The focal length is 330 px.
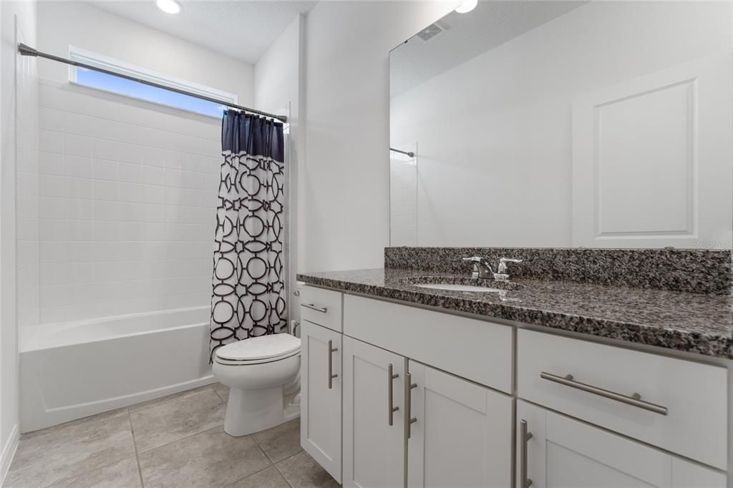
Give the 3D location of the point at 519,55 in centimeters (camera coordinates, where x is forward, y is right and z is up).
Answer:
(129, 59, 73)

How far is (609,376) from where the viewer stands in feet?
1.92

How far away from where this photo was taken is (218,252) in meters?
2.30

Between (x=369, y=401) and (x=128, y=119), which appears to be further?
(x=128, y=119)

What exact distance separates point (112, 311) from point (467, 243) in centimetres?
267

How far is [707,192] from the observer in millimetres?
893

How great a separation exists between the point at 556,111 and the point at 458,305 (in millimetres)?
856

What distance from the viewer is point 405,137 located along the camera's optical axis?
5.51ft

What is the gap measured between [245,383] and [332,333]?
74cm

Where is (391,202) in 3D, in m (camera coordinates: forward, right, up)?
(1.75, 0.13, 0.22)

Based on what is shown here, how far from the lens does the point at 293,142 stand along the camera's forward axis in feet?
8.43

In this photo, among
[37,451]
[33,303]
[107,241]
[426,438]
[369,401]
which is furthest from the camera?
[107,241]

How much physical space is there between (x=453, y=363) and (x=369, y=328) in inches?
13.1

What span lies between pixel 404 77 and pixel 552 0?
2.22 feet

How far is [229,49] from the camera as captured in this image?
9.46 ft

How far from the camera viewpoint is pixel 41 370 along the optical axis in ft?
5.89

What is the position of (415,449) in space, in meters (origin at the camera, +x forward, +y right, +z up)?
(0.95, 0.14, -0.59)

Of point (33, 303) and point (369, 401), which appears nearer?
point (369, 401)

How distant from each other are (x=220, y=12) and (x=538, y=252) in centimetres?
267

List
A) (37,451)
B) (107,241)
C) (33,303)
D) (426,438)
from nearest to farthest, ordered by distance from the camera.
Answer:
(426,438), (37,451), (33,303), (107,241)

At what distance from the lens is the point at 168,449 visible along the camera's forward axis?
162 centimetres

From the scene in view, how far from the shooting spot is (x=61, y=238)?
2346mm
